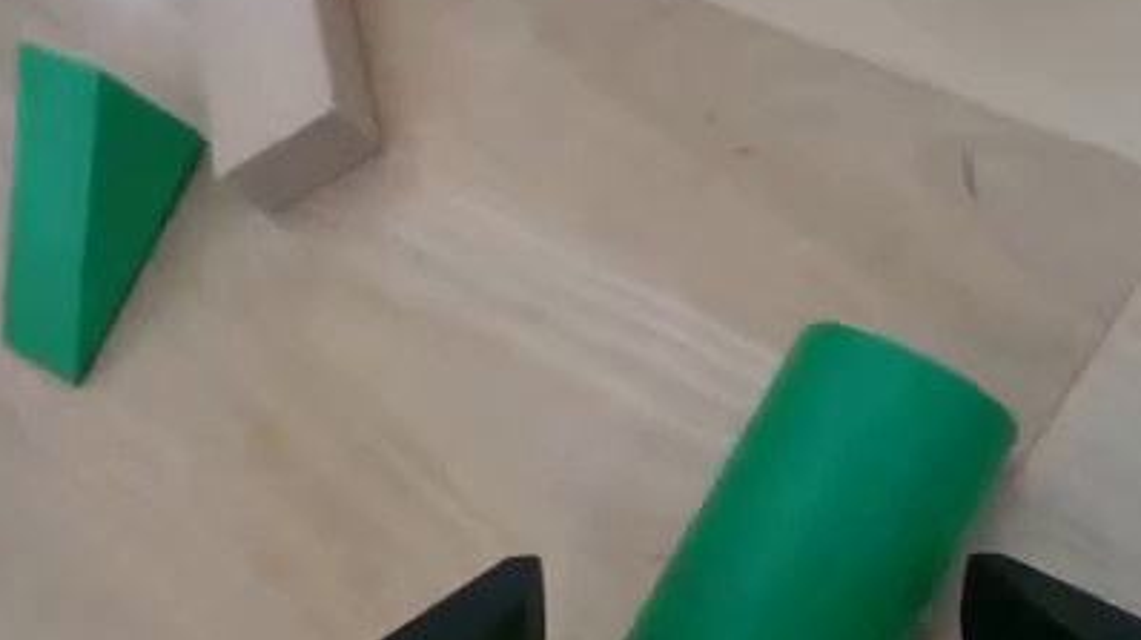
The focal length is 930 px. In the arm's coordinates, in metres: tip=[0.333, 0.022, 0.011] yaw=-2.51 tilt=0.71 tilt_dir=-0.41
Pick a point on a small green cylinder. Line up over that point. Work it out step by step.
Small green cylinder: pixel (798, 592)
Spot straight below the gripper: (749, 588)
Offset right in the picture ≈ 0.008 m
Offset up in the picture ≈ -0.001 m
Picture right, in the arm's axes = (cos(yaw), sin(yaw)) = (cos(-2.51), sin(-2.51)) = (-0.807, -0.590)
Picture up, in the arm's axes = (-sin(yaw), cos(yaw)) = (0.590, -0.807)
Move = offset right × picture right + offset up × picture up = 0.008 × (-0.807, -0.590) + (-0.001) × (0.590, -0.807) = (-0.007, -0.004) m
Target = tip + move = (0.333, 0.022) + (-0.007, -0.004) = (0.326, 0.018) m
Distance to move = √((-0.007)² + (-0.004)²) = 0.008 m
Lined up before the move (within 0.02 m)? 0.008 < 0.02, so yes
